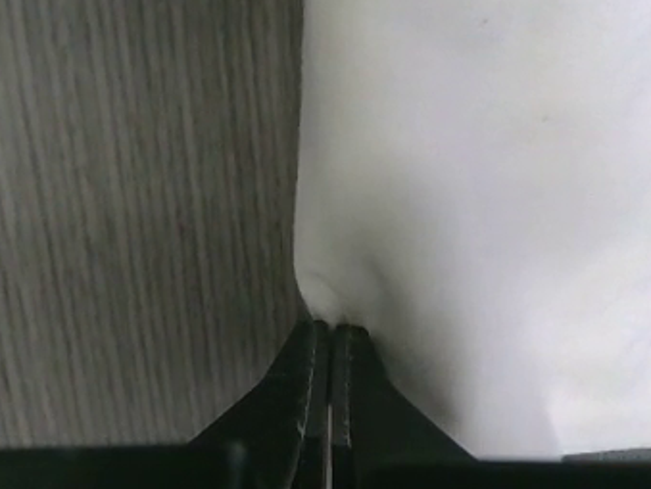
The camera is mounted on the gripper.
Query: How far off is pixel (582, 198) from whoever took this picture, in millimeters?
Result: 151 mm
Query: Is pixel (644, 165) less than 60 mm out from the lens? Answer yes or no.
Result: no
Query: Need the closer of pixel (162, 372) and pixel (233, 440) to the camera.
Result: pixel (233, 440)
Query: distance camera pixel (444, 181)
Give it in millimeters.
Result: 140 mm
